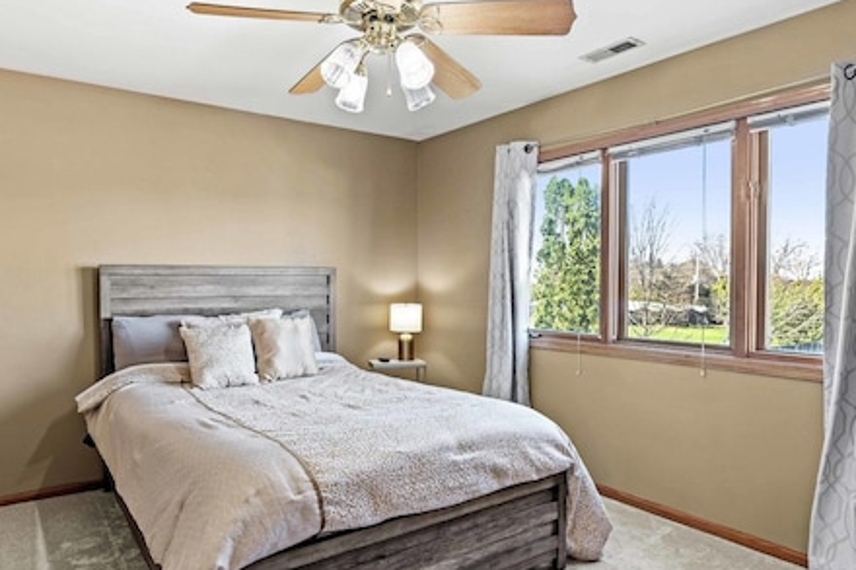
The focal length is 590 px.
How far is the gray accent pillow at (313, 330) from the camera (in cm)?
432.8
